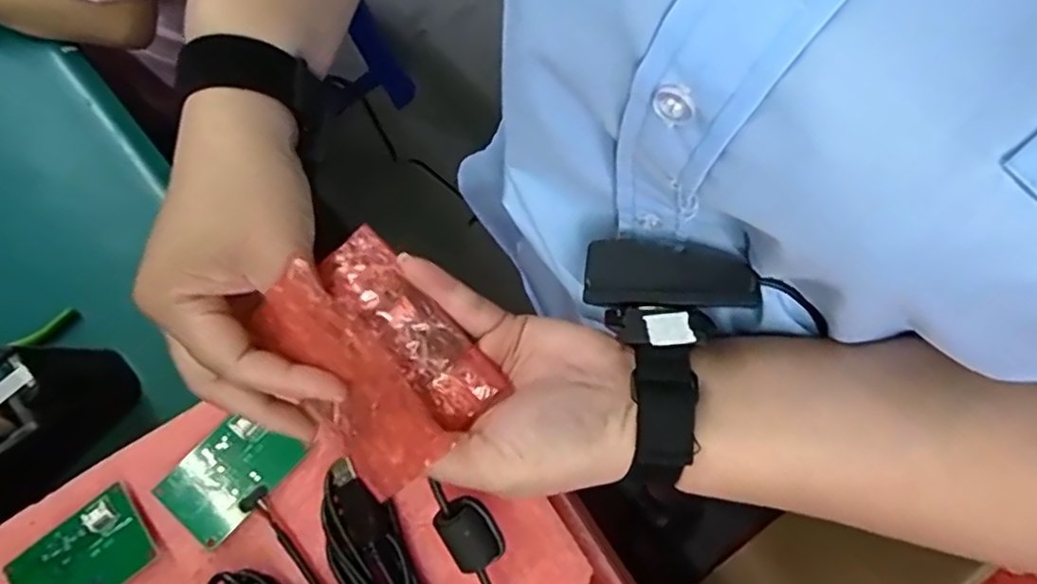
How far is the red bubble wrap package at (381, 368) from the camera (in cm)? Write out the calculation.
Edge pixels: (288, 266), (451, 447)
Actual size ≈ 10.2 cm
Size in the image = √((451 - 288)² + (447 - 266)²) = 244 px
Focal length ≈ 690 px
Depth = focal length × actual size / size in the image = 690 × 10.2 / 244 = 28.8 cm
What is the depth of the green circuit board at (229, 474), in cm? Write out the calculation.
Edge pixels: (286, 436), (191, 534)
Actual size ≈ 7.1 cm
Size in the image = √((286 - 191)² + (534 - 436)²) = 136 px
Depth = focal length × actual size / size in the image = 690 × 7.1 / 136 = 36.0 cm
